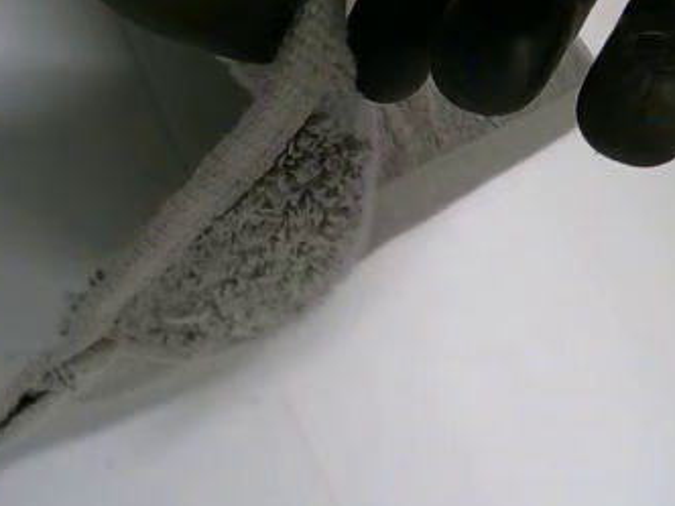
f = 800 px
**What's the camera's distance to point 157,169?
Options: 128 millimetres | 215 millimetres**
215 millimetres

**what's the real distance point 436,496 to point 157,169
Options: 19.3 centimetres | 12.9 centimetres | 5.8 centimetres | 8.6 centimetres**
12.9 centimetres

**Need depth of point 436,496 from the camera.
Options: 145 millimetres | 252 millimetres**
252 millimetres

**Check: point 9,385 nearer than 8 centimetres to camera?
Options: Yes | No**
No

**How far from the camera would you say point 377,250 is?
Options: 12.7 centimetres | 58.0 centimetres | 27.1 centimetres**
27.1 centimetres

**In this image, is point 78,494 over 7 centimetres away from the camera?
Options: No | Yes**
Yes

